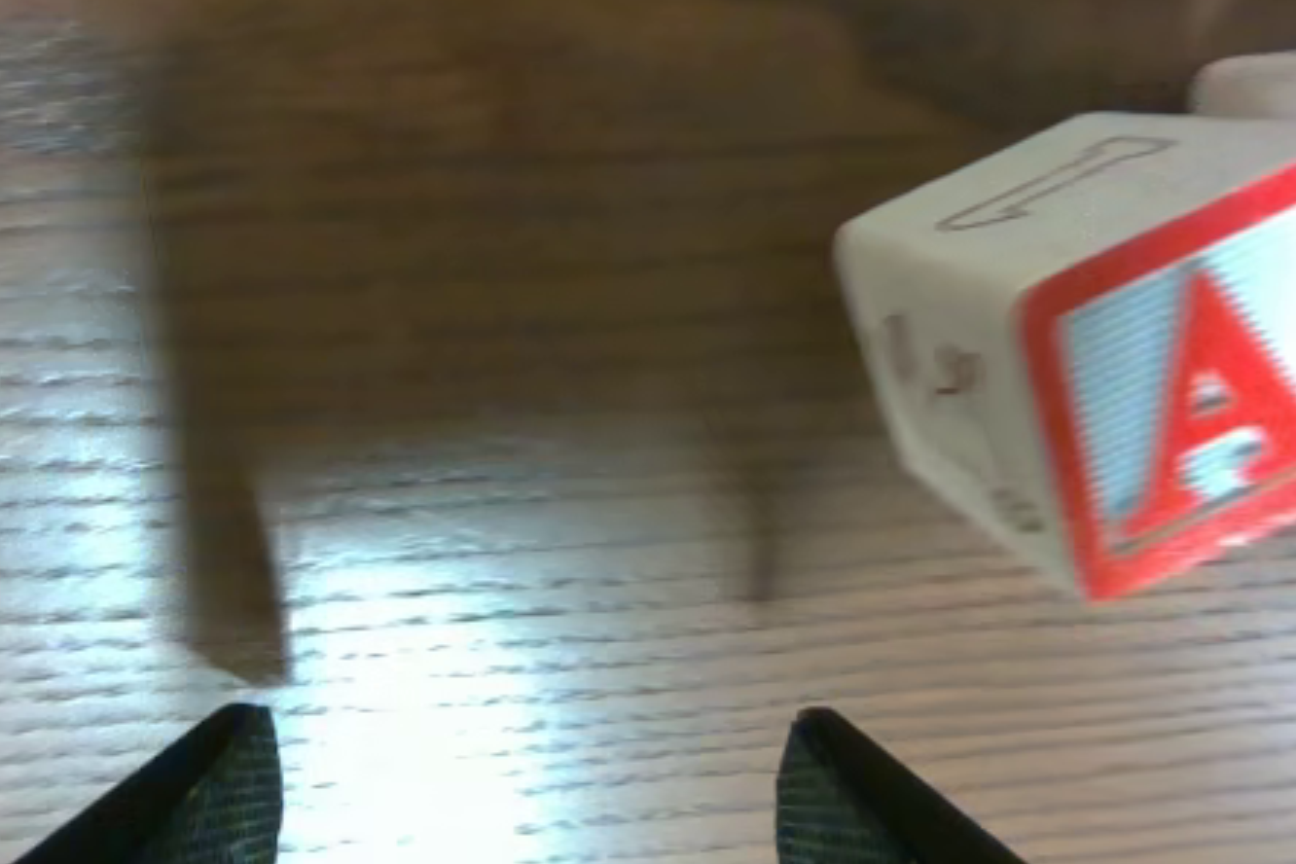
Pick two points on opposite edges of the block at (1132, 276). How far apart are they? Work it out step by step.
Real span ~ 4.1 cm
Endpoints: (1065, 122), (1247, 539)
Apparent span = sqrt((1247 - 1065)**2 + (539 - 122)**2) = 455 px
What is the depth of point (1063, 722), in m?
0.12
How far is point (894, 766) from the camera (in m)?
0.08
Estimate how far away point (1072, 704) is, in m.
0.12
